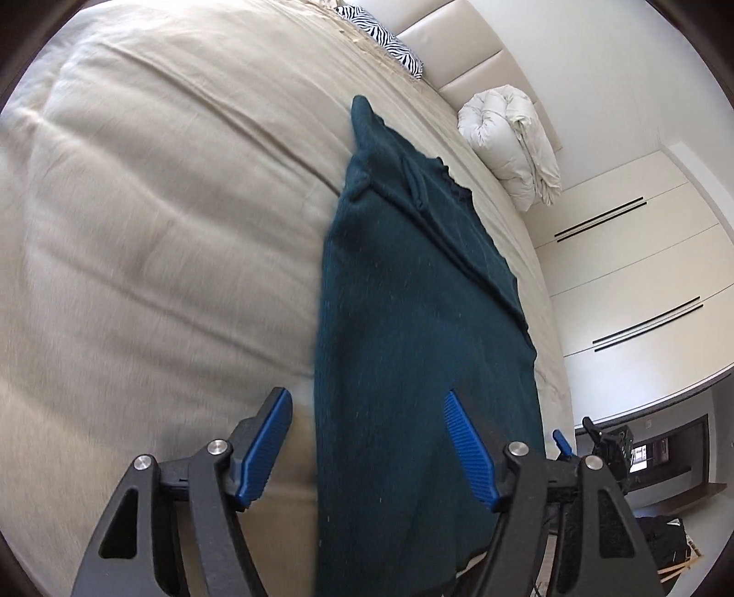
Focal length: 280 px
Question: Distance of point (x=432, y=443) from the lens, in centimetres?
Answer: 18.8 cm

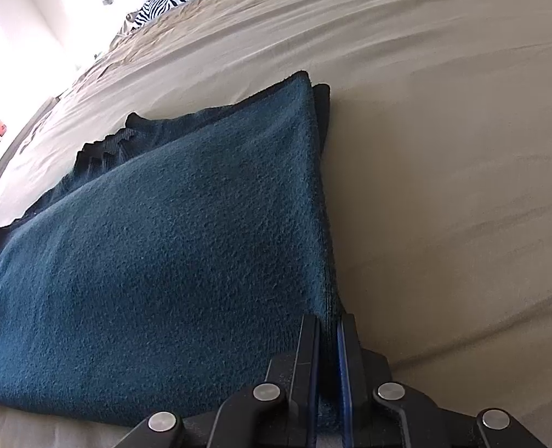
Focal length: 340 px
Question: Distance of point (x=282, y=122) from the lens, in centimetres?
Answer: 23.4 cm

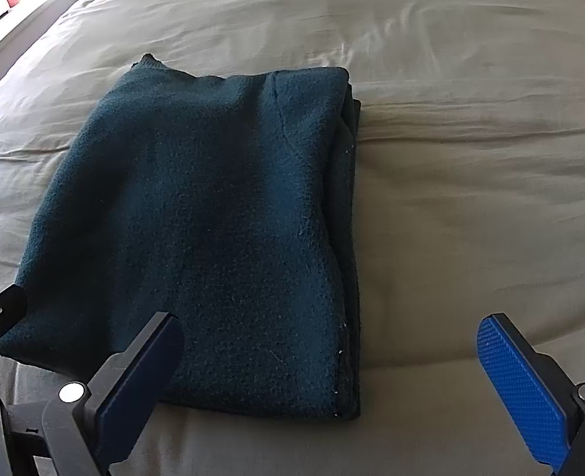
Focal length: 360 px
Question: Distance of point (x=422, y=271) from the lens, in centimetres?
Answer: 20.8 cm

